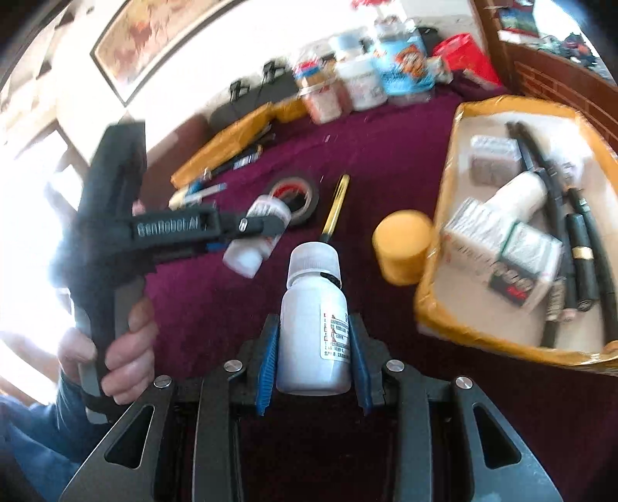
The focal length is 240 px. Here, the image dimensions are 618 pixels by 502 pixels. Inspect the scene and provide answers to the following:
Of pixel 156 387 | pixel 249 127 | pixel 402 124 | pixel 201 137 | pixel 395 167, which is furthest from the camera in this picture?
pixel 201 137

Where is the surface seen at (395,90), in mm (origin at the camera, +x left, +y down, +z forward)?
(-153, -307, 326)

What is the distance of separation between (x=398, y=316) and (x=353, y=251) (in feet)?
0.228

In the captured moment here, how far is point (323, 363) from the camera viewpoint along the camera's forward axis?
93 mm

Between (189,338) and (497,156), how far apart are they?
335 mm

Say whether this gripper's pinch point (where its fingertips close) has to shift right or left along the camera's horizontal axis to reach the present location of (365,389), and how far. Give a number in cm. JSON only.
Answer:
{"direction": "right", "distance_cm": 1.8}

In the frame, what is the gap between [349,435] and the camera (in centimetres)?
10.9

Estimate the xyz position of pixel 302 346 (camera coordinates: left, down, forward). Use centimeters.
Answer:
(0.4, 3.7, 9.8)

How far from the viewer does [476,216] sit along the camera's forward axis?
119 mm

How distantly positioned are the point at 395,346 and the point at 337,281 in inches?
2.18

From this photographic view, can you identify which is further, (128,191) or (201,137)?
(201,137)

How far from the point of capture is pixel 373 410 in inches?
2.57

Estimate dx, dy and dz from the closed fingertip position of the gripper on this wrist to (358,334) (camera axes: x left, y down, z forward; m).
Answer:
(-0.020, -0.003, -0.028)

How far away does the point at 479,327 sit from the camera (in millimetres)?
112

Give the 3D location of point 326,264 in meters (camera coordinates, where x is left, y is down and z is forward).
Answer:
(-0.009, 0.002, 0.134)

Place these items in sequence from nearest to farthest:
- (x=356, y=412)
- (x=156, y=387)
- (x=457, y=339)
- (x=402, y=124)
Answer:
(x=156, y=387), (x=457, y=339), (x=356, y=412), (x=402, y=124)

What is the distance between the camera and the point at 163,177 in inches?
51.42

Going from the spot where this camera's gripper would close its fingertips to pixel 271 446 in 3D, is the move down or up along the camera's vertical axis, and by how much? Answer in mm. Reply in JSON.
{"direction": "down", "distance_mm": 86}

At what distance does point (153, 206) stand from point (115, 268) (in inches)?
60.08

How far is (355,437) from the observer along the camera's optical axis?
0.350ft

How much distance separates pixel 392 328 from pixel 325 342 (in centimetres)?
6.2

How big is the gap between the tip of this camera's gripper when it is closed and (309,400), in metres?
0.052

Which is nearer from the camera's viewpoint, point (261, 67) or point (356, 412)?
point (356, 412)

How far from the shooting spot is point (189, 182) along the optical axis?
51.5cm

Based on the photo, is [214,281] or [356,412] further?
[214,281]

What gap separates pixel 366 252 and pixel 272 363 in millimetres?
123

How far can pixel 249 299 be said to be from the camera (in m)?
0.211
